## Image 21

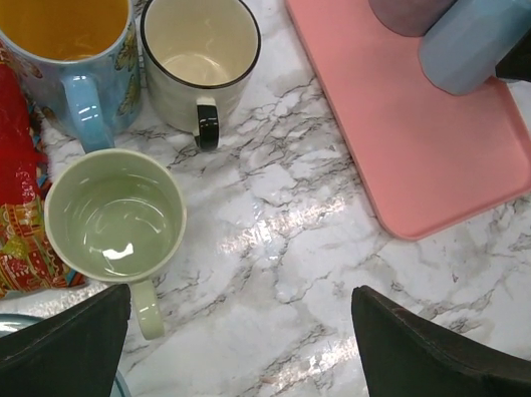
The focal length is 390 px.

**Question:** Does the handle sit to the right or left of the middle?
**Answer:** left

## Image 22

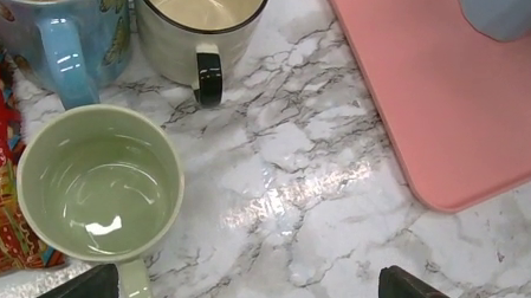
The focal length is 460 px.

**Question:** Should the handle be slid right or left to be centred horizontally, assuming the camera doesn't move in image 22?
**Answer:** right

